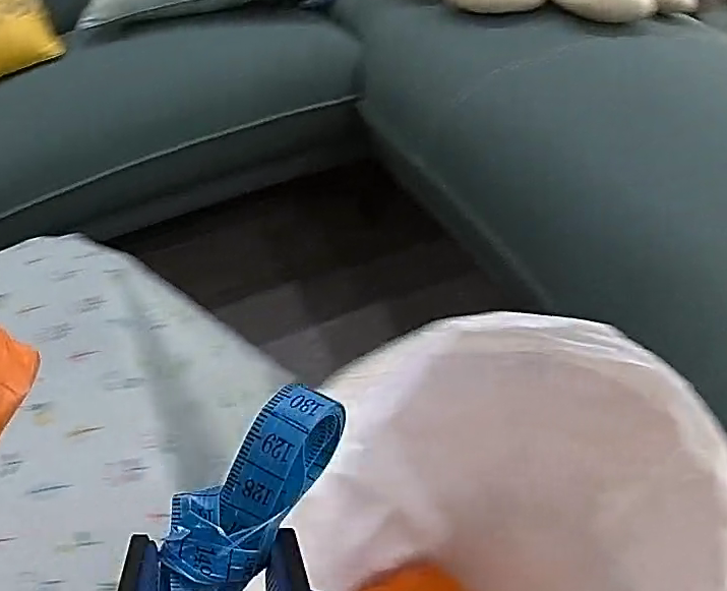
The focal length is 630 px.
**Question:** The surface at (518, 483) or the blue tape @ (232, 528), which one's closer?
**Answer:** the blue tape @ (232, 528)

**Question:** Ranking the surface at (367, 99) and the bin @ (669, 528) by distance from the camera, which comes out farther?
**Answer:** the surface at (367, 99)

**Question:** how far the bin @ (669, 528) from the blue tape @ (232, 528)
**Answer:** around 28.7 cm

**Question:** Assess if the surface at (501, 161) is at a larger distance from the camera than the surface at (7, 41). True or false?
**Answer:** false

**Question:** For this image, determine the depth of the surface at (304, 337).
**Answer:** around 99.8 cm

